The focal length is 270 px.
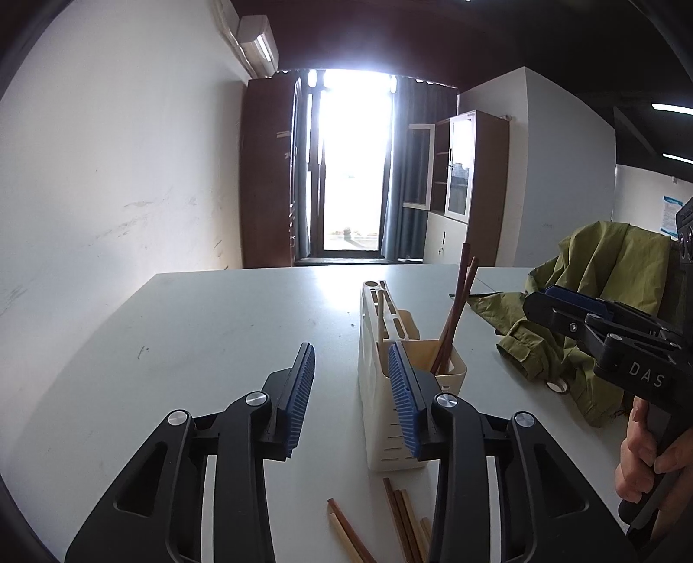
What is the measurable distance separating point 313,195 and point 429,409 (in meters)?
3.305

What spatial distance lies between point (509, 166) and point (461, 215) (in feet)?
2.293

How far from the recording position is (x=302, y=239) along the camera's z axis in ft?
10.400

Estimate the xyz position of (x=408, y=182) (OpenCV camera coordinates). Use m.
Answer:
(0.682, -1.259, 2.978)

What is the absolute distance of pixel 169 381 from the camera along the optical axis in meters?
0.364

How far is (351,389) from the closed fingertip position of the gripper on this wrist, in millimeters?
302

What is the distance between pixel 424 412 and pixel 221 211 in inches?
75.13

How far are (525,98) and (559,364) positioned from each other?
2.414m

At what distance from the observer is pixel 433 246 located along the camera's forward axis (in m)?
2.865

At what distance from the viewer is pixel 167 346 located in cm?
45.0

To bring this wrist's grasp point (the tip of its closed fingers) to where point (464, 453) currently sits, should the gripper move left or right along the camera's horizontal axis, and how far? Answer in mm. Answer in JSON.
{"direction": "right", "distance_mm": 30}

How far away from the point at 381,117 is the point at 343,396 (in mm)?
3347

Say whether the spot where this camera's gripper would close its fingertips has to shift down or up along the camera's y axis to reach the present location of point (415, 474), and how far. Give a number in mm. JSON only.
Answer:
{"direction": "down", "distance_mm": 193}

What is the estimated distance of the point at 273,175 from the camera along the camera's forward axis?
2003mm

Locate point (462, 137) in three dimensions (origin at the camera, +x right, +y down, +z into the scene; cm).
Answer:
(104.7, -140.9, 205.9)

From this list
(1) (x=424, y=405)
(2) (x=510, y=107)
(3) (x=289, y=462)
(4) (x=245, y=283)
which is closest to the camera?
(1) (x=424, y=405)

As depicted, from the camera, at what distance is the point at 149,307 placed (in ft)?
1.918

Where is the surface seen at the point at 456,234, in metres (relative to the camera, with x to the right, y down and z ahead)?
(1.000, -0.509, 2.370)

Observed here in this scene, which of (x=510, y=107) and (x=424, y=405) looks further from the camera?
(x=510, y=107)

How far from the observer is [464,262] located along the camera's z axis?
0.231 meters

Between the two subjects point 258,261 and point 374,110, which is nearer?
point 258,261

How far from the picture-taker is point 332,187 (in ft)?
10.437

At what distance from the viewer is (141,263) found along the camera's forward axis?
762mm

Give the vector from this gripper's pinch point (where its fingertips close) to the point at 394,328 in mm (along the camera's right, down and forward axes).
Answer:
(44, 7, 139)

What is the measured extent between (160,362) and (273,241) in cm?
196.5

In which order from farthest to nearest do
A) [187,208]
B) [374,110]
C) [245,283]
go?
[374,110] → [187,208] → [245,283]

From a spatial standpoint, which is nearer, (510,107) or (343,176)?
(510,107)
